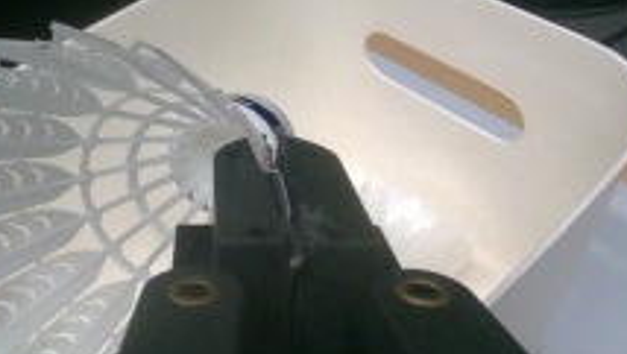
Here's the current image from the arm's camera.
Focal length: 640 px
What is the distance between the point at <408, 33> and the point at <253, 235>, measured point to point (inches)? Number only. 8.7
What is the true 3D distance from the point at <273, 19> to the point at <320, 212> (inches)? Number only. 9.5
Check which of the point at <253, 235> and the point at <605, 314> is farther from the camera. point at <605, 314>
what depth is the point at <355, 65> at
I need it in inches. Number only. 12.6
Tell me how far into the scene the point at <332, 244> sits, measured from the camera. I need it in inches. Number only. 3.2
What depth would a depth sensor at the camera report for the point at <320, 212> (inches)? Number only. 3.5
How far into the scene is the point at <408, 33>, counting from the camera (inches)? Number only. 11.2
